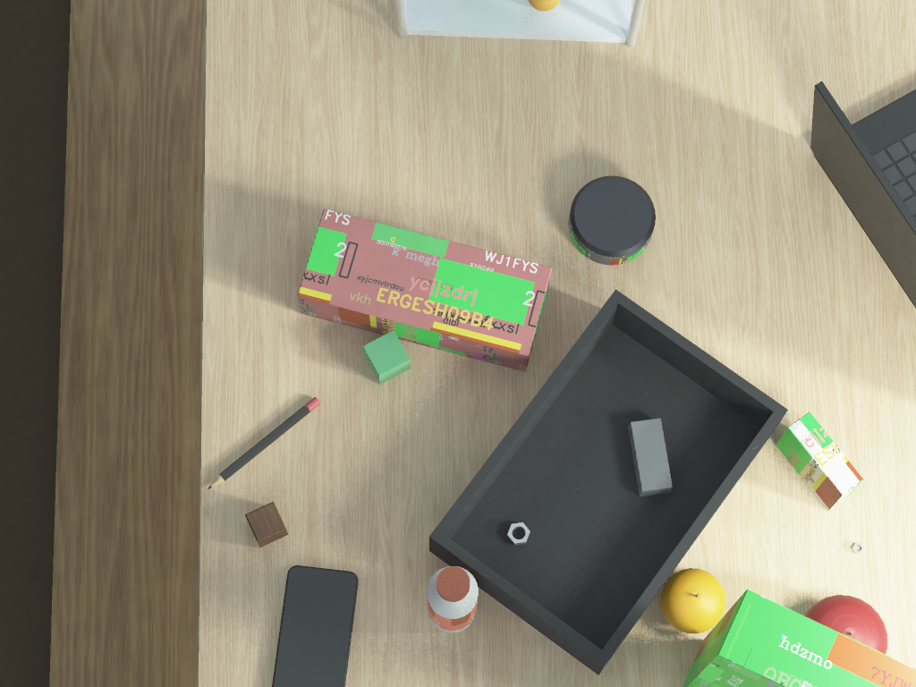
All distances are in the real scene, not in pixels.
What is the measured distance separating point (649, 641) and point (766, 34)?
0.643 metres

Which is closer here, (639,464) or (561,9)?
(639,464)

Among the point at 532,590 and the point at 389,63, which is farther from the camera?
the point at 389,63

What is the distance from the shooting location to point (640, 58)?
2191 mm

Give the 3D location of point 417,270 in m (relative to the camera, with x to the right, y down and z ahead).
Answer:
(-0.039, -0.071, 2.063)

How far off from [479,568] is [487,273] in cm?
29.2

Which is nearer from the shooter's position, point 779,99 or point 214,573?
point 214,573

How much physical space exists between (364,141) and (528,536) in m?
0.440

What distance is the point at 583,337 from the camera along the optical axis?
6.662 ft

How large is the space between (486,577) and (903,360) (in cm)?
48.1

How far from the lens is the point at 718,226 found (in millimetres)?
2142

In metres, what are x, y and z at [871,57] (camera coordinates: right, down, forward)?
(0.427, -0.295, 2.194)

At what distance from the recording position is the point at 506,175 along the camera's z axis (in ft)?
7.069

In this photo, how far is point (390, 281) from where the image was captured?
205.9cm

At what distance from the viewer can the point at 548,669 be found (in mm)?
2018

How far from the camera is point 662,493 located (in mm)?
2061

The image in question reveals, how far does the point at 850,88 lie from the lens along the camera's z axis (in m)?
2.185

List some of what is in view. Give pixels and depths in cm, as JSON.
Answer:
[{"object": "block", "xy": [650, 457], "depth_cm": 204.7}, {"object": "box", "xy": [818, 462], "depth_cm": 200.0}]
